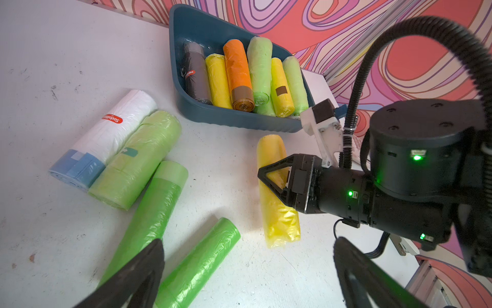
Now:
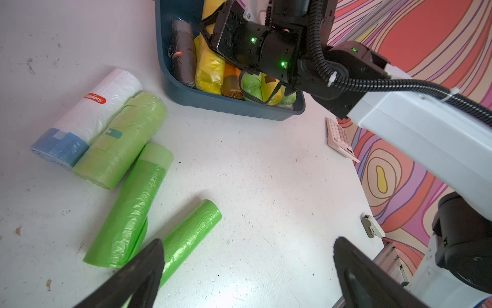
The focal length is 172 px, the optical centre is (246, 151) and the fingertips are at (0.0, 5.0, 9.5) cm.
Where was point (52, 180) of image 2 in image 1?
[69, 202]
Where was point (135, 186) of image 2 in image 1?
[151, 205]
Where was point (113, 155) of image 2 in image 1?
[129, 174]
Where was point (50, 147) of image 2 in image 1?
[68, 168]
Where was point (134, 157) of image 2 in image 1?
[149, 175]
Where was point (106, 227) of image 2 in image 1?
[121, 251]
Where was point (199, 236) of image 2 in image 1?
[217, 259]
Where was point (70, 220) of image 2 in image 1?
[84, 245]
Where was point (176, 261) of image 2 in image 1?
[194, 289]
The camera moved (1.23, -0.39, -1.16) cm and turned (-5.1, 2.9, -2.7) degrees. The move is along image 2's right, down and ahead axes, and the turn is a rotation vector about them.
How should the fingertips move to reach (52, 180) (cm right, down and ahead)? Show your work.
Same point in image 1: (69, 202)
Lens distortion: small
Corrected for the turn = (69, 202) rotated by (5.1, -2.9, 2.7) degrees = (52, 179)
Disparity in y = 179 - 180 = -1 px, too small to triangulate
Depth: about 21.2 cm
Right of the camera: about -24.0 cm
Down from the camera: about 3.4 cm
Offset = (right, down, depth) - fingertips = (-24.0, 3.4, 21.2) - (0.0, 5.0, 9.5) = (-24.0, -1.6, 11.7) cm
Between the fingers? no
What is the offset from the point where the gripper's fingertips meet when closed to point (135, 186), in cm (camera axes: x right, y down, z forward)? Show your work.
Same point in image 1: (151, 205)
Lens distortion: small
Corrected for the turn = (151, 205) rotated by (5.1, -2.9, 2.7) degrees = (140, 185)
Disparity in x = 140 - 135 = 5 px, too small to triangulate
Depth: about 22.4 cm
Right of the camera: about -14.5 cm
Down from the camera: about 4.3 cm
Offset = (right, down, depth) - fingertips = (-14.5, 4.3, 22.4) - (0.0, 5.0, 9.5) = (-14.5, -0.7, 12.9) cm
Between the fingers? no
